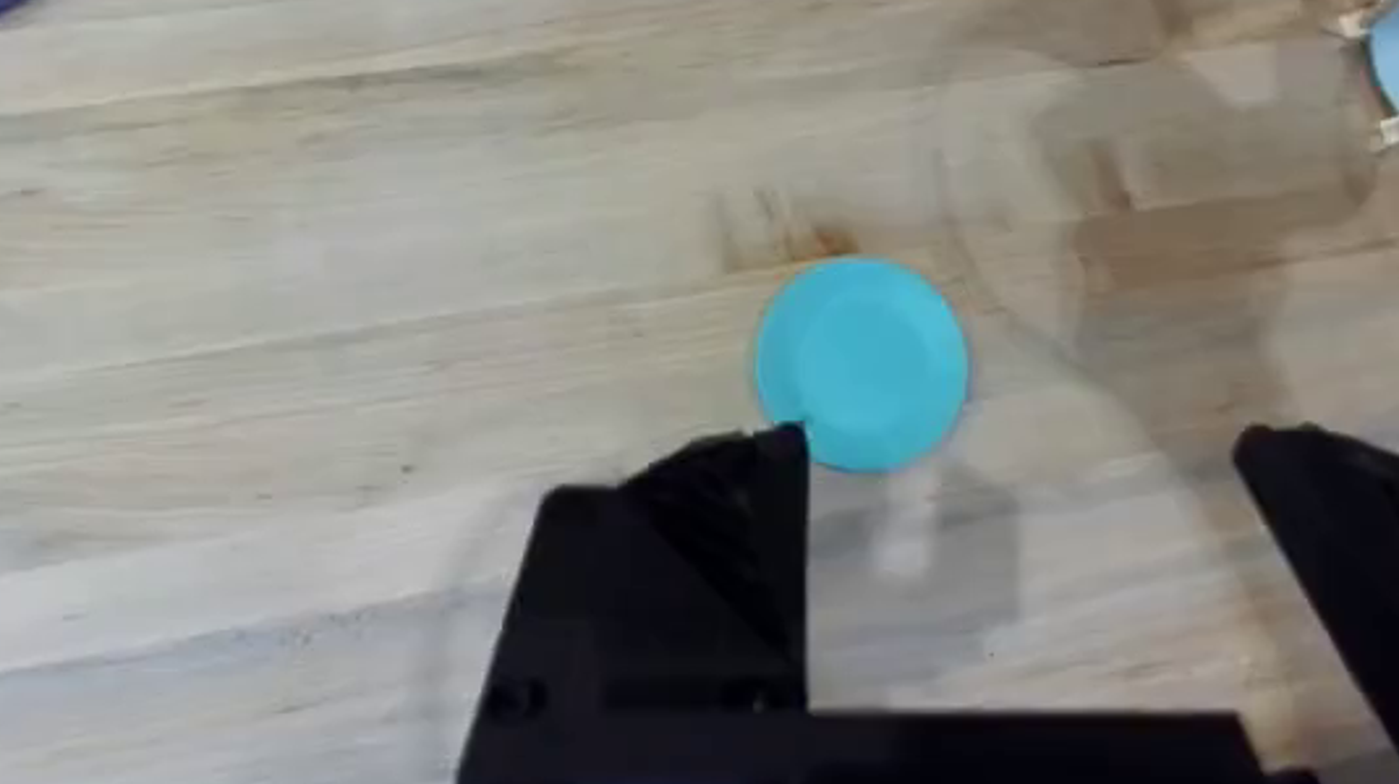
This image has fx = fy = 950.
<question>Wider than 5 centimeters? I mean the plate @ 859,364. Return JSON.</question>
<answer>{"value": true}</answer>
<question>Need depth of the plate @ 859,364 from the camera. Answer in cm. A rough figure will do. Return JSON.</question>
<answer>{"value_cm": 51}</answer>
